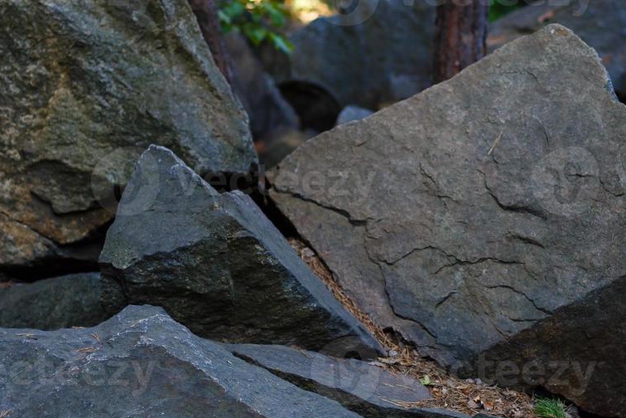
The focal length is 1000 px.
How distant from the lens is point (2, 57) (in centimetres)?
464

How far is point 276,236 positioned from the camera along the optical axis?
4.23 m

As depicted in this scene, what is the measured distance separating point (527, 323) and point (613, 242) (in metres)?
0.49

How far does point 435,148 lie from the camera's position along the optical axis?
14.9ft

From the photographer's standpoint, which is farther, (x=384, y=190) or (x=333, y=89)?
(x=333, y=89)

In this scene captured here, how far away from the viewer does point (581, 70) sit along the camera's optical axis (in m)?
4.45

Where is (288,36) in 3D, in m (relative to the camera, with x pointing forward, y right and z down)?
(10.29, -0.24, -1.77)

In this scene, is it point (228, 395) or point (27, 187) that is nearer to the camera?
point (228, 395)

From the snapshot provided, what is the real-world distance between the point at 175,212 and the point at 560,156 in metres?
1.67

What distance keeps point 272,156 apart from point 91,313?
415 cm

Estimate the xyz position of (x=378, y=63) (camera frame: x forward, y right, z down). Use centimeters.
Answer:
(1006, 67, -146)

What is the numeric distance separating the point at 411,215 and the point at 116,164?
139cm

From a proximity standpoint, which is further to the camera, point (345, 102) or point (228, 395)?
point (345, 102)

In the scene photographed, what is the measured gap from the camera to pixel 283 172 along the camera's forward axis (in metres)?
4.82

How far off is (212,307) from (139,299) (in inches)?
10.7

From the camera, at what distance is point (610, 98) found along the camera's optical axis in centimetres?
434

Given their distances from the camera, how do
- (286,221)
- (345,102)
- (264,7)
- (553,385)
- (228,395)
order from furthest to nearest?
(345,102) > (264,7) > (286,221) > (553,385) > (228,395)

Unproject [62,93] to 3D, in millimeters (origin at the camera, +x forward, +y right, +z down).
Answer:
(4682, -1135, -527)

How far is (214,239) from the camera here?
3826 mm

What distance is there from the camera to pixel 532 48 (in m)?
4.58

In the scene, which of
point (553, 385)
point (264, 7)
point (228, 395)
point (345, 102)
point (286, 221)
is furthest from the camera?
point (345, 102)

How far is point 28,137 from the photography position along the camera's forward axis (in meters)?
4.66

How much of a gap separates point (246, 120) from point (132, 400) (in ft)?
7.06
